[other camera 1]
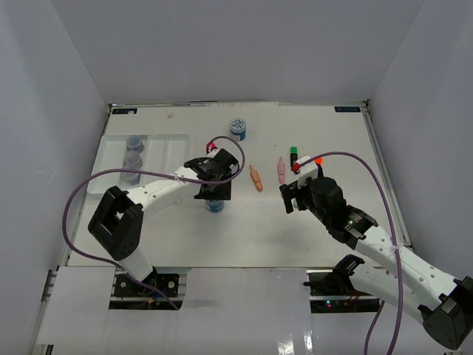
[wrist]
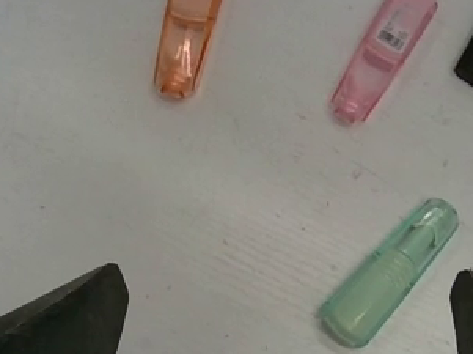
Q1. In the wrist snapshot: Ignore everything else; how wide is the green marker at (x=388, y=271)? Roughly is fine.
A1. 1 inch

